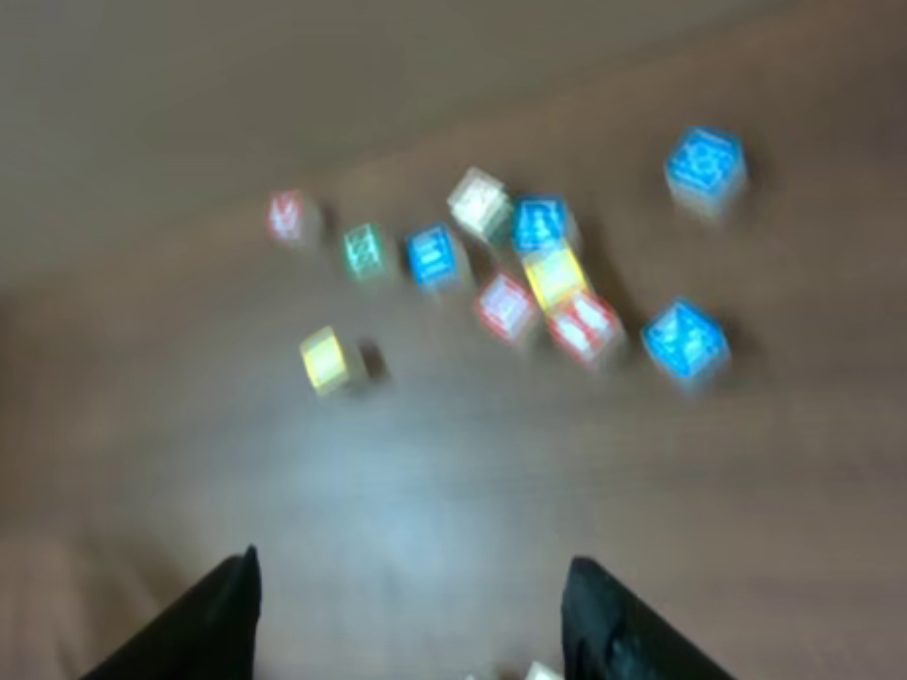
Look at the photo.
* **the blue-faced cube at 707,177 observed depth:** 34 cm
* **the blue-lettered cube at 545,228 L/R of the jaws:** Right
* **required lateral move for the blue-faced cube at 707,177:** Right
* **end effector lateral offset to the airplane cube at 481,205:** 4 cm right
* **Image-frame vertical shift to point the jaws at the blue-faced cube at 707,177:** Up
